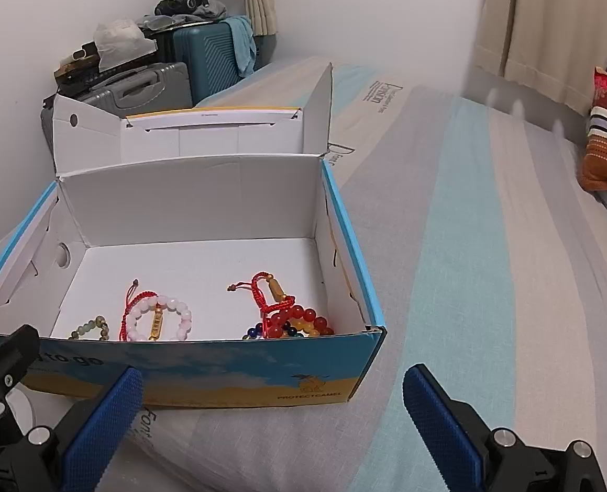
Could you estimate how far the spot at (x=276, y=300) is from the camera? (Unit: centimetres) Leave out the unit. 34.1
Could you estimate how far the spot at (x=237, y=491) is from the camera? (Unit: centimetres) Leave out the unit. 23.9
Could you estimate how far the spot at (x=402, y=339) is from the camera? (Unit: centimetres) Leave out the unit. 31.3
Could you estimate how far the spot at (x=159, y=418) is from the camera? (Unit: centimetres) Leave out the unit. 25.3
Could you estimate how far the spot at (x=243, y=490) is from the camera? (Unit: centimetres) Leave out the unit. 23.3
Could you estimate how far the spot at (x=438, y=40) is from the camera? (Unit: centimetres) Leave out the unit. 98.0
